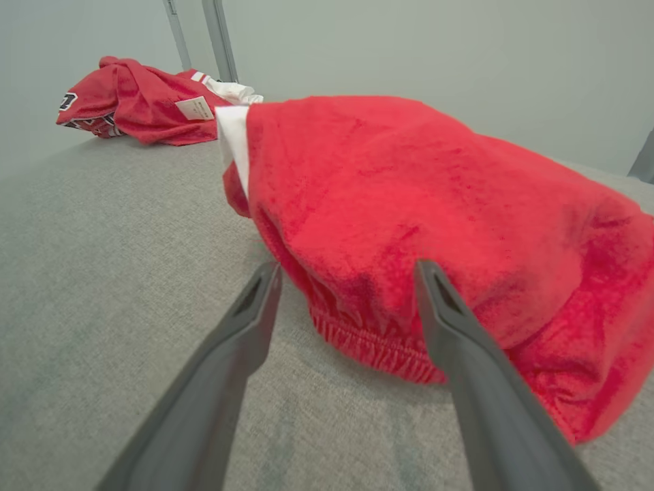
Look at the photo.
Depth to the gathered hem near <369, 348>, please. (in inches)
It's about 5.2 in away.
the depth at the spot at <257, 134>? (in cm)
Estimated at 13.3 cm.
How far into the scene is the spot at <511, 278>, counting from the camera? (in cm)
That's 10.8 cm.
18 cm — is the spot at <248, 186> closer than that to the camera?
yes
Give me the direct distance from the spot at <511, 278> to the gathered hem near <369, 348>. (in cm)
The distance is about 5.9 cm.
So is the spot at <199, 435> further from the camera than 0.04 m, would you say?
yes
